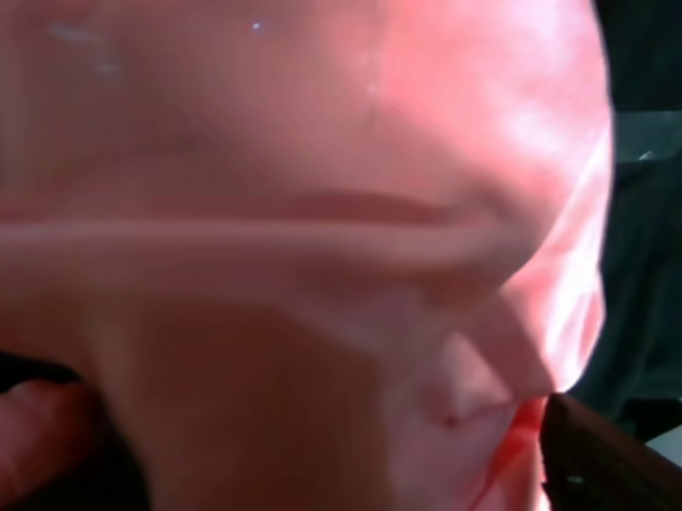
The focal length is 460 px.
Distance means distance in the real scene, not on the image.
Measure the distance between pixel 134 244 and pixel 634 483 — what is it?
0.078 meters

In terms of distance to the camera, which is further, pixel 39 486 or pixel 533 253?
pixel 533 253

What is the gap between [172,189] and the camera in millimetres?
69

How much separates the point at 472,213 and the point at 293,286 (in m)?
0.037

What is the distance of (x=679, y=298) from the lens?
0.146 m

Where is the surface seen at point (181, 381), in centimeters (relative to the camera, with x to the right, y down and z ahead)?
(-2.3, 1.8, 6.8)

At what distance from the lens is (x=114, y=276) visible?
2.58 inches

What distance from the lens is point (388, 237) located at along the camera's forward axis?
0.077m

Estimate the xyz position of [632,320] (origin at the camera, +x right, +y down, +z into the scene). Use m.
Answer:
(0.092, 0.020, 0.140)

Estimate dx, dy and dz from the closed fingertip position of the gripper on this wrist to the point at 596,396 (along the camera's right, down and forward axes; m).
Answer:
(0.080, 0.012, 0.051)

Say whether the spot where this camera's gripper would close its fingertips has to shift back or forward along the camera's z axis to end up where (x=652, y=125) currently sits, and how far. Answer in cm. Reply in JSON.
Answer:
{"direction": "forward", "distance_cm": 2.8}

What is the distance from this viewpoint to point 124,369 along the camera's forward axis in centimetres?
6.8

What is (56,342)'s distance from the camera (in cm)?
7.0

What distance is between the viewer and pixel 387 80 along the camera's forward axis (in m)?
0.080

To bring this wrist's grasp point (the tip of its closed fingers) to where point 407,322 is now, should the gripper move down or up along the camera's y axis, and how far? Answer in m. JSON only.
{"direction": "up", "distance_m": 0.022}

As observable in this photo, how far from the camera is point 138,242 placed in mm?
66

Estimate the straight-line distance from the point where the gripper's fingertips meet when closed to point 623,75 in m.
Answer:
0.109

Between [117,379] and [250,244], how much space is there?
0.028 meters

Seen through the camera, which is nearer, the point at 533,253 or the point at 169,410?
the point at 169,410

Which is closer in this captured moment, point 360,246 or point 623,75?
point 360,246

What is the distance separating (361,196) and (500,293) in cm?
3.4

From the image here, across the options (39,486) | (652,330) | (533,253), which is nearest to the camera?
(39,486)

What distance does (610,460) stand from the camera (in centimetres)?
6.8

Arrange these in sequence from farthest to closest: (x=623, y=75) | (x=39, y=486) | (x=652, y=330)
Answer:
(x=652, y=330), (x=623, y=75), (x=39, y=486)

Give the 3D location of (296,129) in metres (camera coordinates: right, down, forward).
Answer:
(-0.007, -0.020, 0.073)

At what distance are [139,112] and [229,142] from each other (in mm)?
13

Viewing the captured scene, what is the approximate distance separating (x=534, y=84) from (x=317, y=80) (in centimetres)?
5.2
